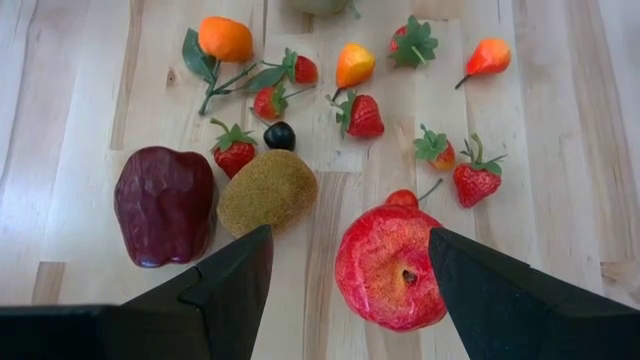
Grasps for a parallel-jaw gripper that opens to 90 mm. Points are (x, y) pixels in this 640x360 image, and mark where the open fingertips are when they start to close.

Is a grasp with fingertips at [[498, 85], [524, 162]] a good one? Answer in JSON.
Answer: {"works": false, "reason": "misses"}

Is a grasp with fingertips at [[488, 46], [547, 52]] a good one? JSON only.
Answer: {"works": false, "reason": "finger_hits_object"}

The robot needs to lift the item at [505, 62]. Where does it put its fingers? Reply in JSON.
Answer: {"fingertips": [[455, 62], [513, 66]]}

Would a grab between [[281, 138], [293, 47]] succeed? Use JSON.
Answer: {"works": false, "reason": "blocked"}

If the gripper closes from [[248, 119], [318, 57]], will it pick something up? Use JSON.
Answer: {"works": true}

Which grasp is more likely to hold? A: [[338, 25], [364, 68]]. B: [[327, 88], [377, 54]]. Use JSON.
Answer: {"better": "B", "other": "finger_hits_object"}

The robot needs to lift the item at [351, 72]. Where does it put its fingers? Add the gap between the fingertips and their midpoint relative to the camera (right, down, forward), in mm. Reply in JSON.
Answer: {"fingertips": [[324, 68], [386, 72]], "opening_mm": 52, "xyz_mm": [27, -95, 273]}

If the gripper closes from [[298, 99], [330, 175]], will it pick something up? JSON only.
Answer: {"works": false, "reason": "misses"}

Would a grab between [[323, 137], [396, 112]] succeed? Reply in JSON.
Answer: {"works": true}

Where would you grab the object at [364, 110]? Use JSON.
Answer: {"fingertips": [[329, 133], [386, 108]]}

